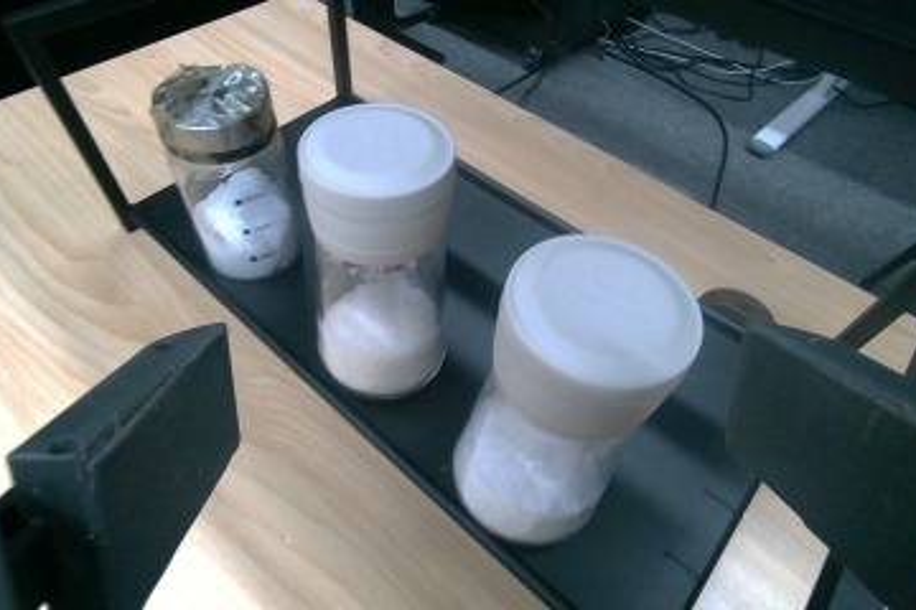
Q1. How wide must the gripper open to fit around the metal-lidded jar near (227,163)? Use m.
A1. Approximately 0.055m.

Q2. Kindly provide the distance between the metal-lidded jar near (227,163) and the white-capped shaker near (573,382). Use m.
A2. Approximately 0.206m.

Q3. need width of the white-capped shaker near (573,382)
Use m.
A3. Approximately 0.052m.

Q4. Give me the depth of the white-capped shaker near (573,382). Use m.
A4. Approximately 0.151m.

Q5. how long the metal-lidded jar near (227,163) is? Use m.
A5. Approximately 0.117m.

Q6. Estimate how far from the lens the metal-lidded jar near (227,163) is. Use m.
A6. Approximately 0.273m.

